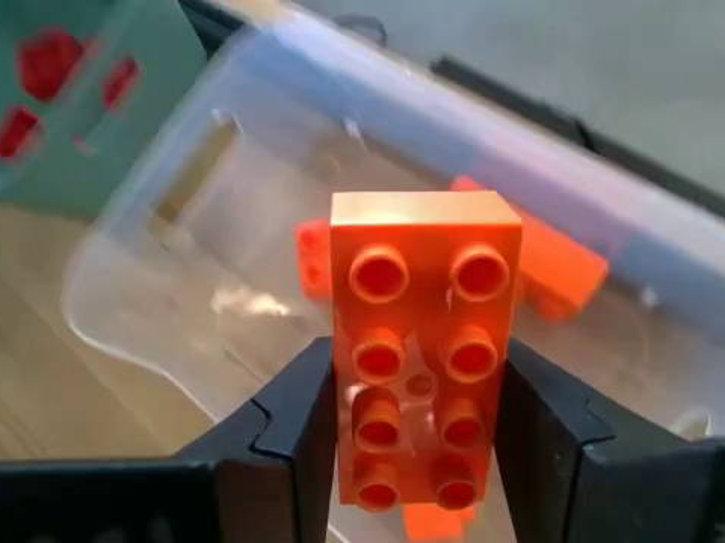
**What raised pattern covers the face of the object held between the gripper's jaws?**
Two rows of round, hollow studs

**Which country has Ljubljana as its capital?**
Slovenia

**How far into the scene is pixel 669,314, counting from the camera (centimeters)?**
19.0

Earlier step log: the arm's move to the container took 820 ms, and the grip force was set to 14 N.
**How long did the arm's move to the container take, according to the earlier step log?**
The move to the container took 820 ms.

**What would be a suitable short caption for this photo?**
Gripper holding a toy brick

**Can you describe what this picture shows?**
A dark gripper holds an orange studded toy brick above a clear plastic container with more orange bricks in it, with a green object at the upper left.

**Which is closer: the green bin @ 35,76, the orange block @ 425,347?**
orange block

